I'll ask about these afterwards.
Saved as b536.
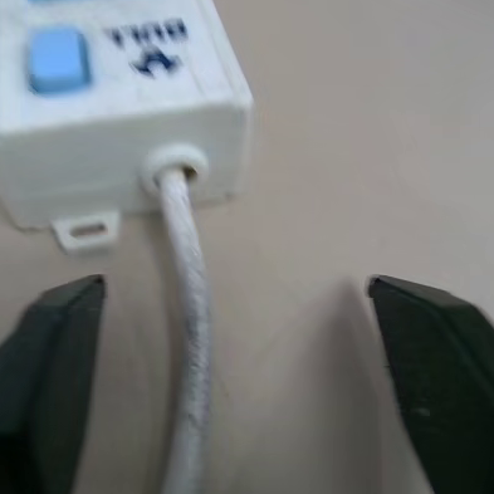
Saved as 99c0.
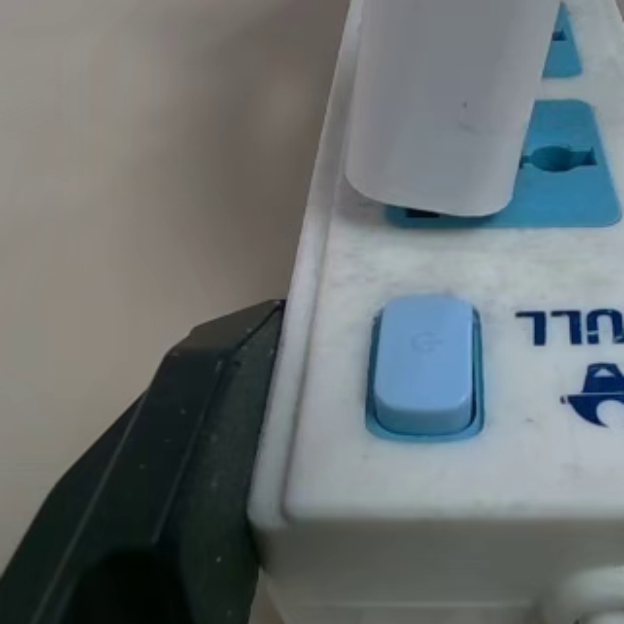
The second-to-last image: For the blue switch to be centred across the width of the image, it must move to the right.
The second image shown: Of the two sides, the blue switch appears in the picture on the right.
